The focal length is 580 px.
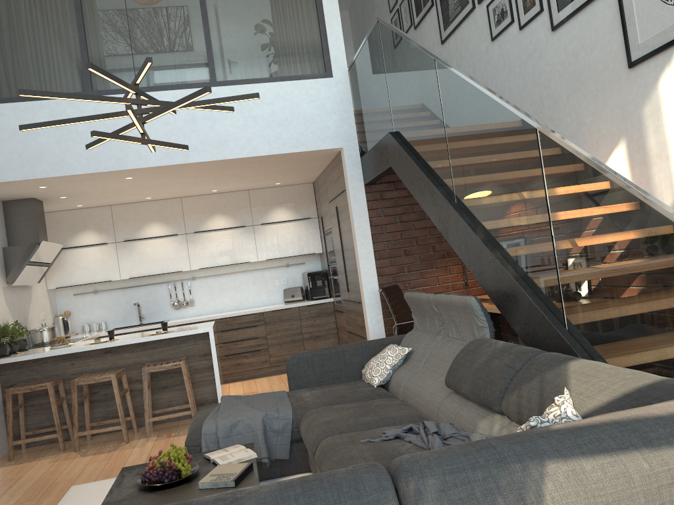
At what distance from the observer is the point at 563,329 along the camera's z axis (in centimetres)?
265

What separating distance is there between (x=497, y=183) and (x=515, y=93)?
229cm

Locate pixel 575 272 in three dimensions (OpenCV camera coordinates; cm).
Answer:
(103, 9, 252)

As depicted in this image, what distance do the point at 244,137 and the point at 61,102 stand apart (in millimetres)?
1659

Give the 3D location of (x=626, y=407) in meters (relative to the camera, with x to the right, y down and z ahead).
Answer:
(0.89, 0.48, 1.79)

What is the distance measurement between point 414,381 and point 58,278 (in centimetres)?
530

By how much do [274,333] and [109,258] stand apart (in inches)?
88.6

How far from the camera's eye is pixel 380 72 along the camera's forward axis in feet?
16.0

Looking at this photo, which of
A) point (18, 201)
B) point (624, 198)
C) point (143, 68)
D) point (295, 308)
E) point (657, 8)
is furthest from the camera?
point (295, 308)

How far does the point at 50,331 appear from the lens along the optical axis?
6231 mm

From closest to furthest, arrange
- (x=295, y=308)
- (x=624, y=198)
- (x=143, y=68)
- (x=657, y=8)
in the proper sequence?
(x=624, y=198) < (x=143, y=68) < (x=657, y=8) < (x=295, y=308)

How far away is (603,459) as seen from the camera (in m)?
1.41

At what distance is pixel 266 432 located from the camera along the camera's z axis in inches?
139

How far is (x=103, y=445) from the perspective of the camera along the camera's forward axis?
5.02 m

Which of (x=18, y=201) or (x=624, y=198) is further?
(x=18, y=201)

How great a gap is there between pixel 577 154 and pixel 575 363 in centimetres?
85

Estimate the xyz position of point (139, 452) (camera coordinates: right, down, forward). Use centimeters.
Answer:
(-156, 159, 463)

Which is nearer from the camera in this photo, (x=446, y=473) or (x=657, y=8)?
(x=446, y=473)

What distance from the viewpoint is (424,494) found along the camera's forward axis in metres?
1.33

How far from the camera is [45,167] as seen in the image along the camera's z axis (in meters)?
5.24

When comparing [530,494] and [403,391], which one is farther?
[403,391]

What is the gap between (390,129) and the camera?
483 centimetres

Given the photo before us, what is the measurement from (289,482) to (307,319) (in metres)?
6.06
